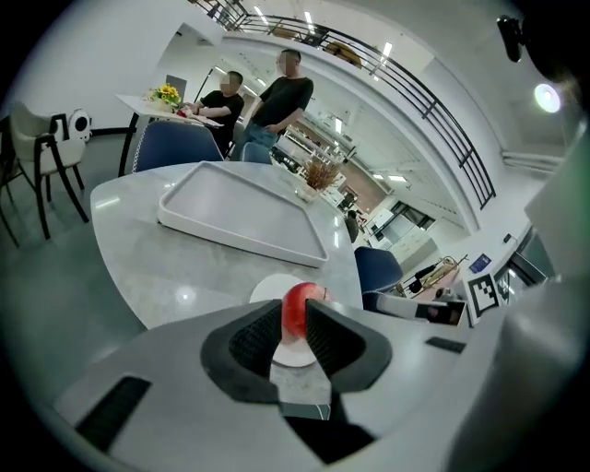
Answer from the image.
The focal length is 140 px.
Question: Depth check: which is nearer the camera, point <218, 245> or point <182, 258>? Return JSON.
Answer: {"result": "point <182, 258>"}

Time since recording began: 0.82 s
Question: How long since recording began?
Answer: It has been 0.82 s since recording began.

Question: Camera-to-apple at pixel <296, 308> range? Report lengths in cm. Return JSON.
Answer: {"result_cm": 16.2}

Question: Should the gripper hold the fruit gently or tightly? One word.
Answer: Gently

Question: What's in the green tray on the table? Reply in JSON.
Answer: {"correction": "The tray is pale grey or white, not green", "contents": "empty"}

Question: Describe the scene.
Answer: A wide-angle view looks past a dark gripper at a pale table in a bright indoor space. A round red object sits between the jaws above a white plate, with an empty tray further back. Two people in black tops are by another table with yellow flowers, beneath a balcony with a black railing.

